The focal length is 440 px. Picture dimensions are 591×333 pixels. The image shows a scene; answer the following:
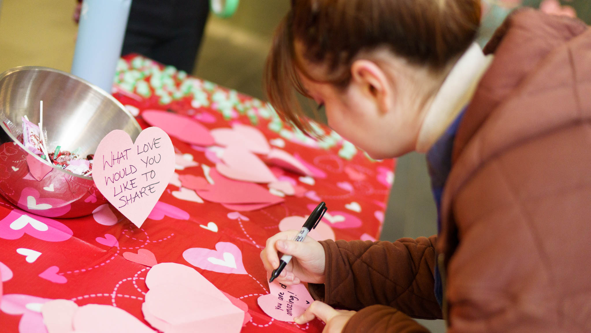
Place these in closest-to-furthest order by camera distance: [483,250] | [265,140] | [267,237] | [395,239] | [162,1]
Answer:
1. [483,250]
2. [267,237]
3. [395,239]
4. [265,140]
5. [162,1]

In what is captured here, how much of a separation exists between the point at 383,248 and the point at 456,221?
30cm

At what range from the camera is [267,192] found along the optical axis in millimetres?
1072

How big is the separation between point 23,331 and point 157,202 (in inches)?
15.5

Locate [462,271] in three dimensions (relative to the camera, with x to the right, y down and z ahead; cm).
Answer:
(19, 12, 48)

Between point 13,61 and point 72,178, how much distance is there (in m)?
1.65

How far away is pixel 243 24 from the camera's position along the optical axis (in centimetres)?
493

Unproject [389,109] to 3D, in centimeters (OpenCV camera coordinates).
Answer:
(14, -9, 65)

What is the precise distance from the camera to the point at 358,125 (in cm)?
70

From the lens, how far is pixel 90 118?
0.86 metres

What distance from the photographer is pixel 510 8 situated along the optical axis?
0.72 metres

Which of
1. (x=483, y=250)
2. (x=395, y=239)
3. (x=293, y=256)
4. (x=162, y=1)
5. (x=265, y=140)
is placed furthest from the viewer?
(x=162, y=1)

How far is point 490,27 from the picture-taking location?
0.66m

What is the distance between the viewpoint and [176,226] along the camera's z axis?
2.69ft

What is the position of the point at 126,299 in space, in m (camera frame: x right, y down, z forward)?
(-0.23, 0.19, 0.61)

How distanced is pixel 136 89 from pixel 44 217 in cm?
74

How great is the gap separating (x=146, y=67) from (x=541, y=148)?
56.2 inches

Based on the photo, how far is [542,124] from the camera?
0.49 m

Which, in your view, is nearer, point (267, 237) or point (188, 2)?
point (267, 237)

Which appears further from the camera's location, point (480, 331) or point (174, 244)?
point (174, 244)

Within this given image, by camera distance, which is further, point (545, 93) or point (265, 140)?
point (265, 140)

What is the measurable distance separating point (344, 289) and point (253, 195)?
368 mm

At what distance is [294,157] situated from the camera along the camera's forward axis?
4.38ft
